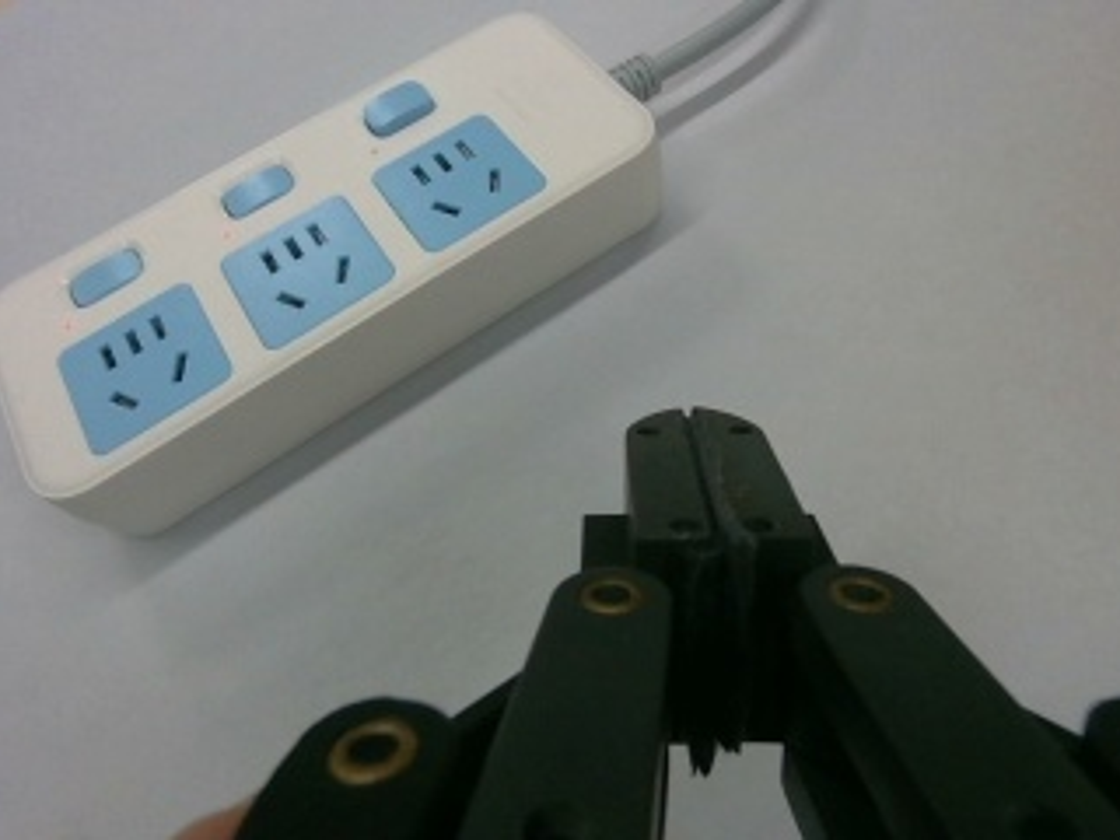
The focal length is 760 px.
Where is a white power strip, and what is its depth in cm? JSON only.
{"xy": [211, 330], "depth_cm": 17.4}
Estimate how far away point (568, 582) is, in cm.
7.5
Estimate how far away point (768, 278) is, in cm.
20.1
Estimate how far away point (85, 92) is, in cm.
27.0
